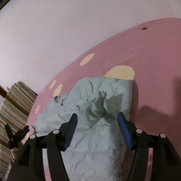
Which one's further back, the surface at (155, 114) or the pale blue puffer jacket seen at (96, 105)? That's the pale blue puffer jacket seen at (96, 105).
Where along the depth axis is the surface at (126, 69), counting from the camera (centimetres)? Estimated at 22.9 centimetres.
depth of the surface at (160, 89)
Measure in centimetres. I'd say 12.8 centimetres.
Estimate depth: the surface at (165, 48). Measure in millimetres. About 164 millimetres.
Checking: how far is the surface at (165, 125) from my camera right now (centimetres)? Maybe 8.9 centimetres.
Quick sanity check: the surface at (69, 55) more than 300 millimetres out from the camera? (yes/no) Yes
